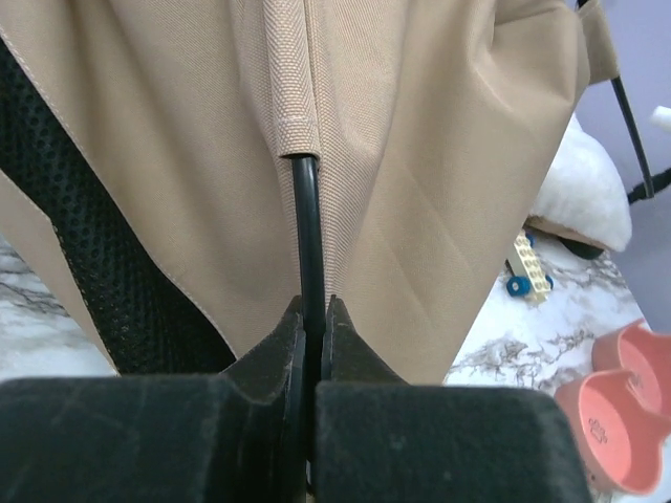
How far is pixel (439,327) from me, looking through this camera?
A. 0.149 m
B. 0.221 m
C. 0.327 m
B
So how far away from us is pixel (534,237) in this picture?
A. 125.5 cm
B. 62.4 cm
B
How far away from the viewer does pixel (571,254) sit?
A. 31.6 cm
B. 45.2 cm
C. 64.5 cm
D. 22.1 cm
C
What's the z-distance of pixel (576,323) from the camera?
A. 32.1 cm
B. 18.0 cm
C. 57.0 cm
C
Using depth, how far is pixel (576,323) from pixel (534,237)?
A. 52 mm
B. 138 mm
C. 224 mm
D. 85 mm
B
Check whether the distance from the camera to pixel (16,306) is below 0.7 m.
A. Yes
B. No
A
